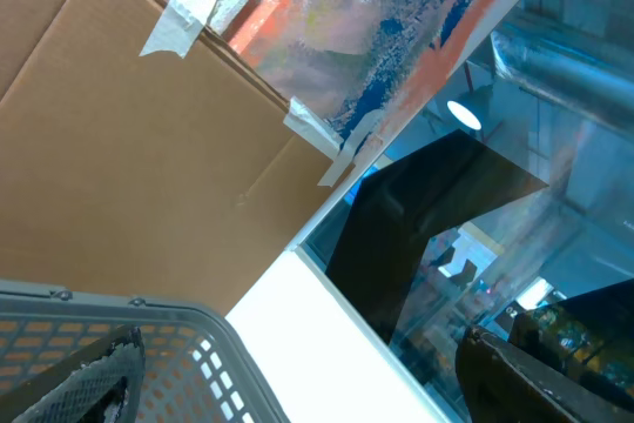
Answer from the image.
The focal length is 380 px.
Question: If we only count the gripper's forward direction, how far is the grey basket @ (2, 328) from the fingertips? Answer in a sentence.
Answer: The remaining forward travel before the fingers are even with the grey basket is 226 millimetres.

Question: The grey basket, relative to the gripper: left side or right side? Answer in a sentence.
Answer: In this image, the grey basket sits on the gripper's left.

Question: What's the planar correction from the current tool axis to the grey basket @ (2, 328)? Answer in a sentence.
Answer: To line the gripper up with the grey basket @ (2, 328) in its own frame, it should move 306 millimetres left and 207 millimetres down.

